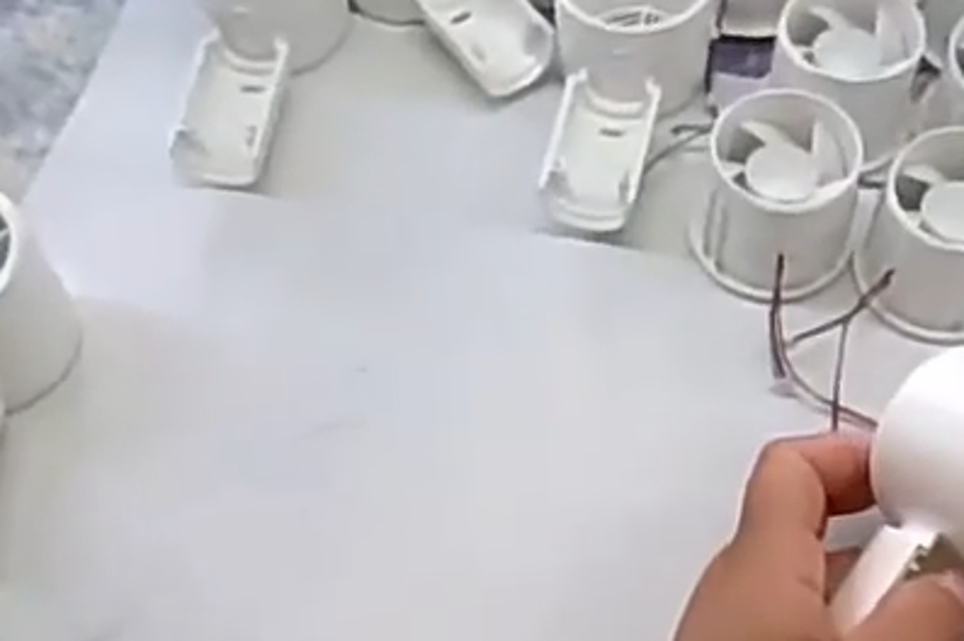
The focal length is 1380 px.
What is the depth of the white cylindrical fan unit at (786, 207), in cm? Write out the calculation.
Edges: (762, 87), (762, 301)
True span ≈ 7.4 cm
Apparent span = 301 − 87 = 214 px
Distance from the camera = focal length × true span / apparent span = 1380 × 7.4 / 214 = 47.7 cm
